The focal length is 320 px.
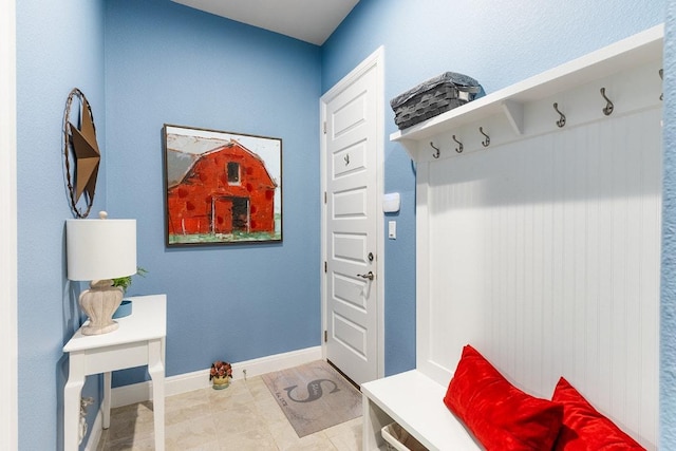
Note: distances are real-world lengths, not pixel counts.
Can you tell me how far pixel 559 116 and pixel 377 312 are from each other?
4.79 ft

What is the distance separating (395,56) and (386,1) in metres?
0.38

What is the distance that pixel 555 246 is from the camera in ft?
3.71

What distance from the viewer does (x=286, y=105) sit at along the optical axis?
8.89 feet

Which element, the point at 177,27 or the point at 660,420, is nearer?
the point at 660,420

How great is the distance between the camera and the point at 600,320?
1.01 m

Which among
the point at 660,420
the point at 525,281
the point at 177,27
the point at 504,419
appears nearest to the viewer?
the point at 660,420

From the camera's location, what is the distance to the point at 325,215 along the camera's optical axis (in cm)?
280

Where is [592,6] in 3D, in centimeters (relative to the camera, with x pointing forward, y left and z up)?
(104, -82, 70)

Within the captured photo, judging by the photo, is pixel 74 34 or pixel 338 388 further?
pixel 338 388

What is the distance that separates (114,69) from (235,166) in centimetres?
96

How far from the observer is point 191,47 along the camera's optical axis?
2357 millimetres

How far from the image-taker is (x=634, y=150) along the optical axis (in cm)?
92

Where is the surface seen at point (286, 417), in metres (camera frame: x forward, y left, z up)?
(2.02, 0.32, -1.19)

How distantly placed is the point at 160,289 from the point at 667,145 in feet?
8.39

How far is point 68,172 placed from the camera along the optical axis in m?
1.38

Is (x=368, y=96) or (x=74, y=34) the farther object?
(x=368, y=96)

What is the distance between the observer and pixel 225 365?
7.96ft

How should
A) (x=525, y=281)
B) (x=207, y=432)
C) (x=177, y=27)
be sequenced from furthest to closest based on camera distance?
(x=177, y=27) → (x=207, y=432) → (x=525, y=281)

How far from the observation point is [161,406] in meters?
1.40

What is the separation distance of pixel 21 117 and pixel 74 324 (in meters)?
0.96

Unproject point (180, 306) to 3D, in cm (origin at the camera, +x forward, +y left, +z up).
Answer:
(234, 114, -59)

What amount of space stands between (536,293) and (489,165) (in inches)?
21.0
